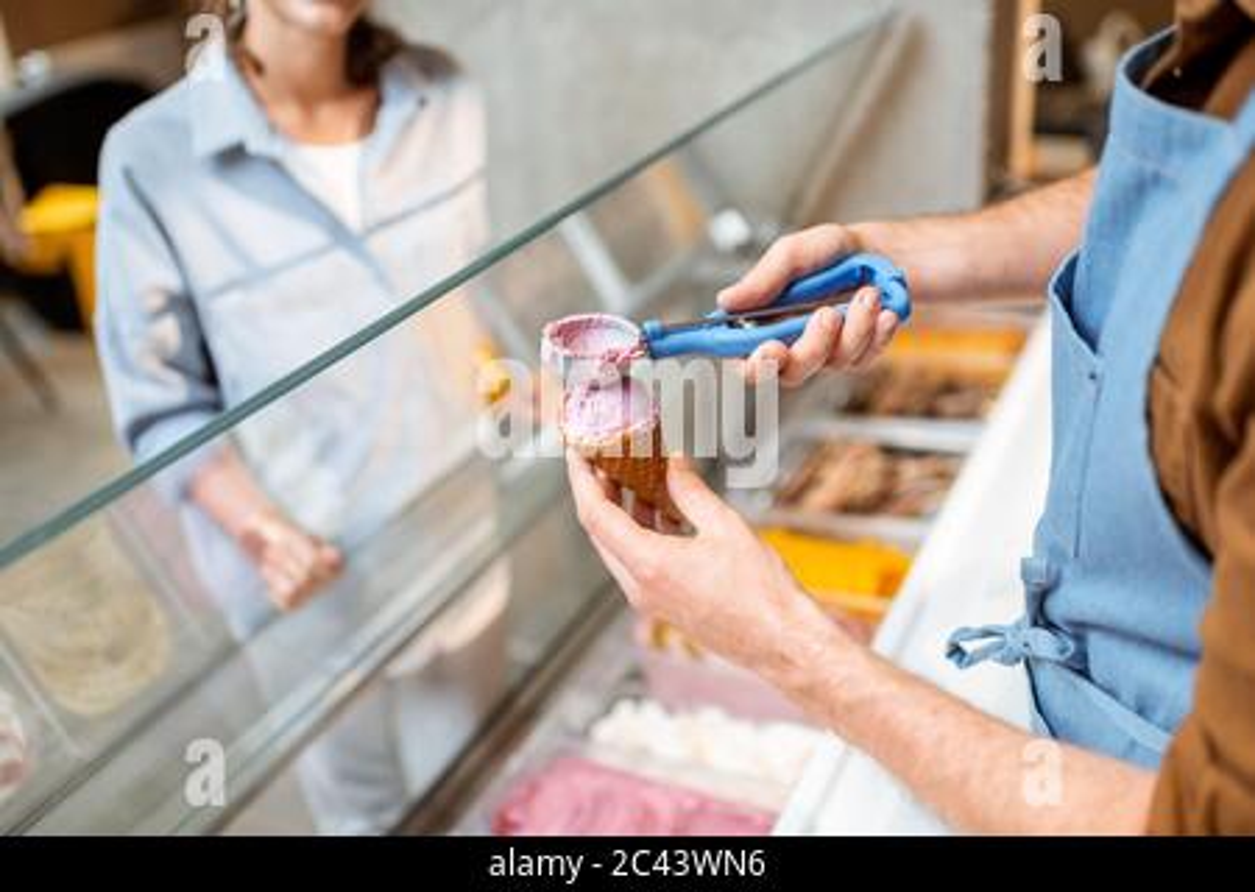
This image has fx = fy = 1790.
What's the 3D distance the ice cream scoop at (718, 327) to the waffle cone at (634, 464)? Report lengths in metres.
0.094
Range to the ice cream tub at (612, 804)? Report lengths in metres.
1.295
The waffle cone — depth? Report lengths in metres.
0.965
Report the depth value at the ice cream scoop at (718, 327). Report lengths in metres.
0.995
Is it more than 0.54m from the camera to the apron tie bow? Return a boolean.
true
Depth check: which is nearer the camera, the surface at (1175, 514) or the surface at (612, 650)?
surface at (1175, 514)
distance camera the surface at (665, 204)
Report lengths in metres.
1.672
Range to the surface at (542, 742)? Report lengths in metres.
1.351
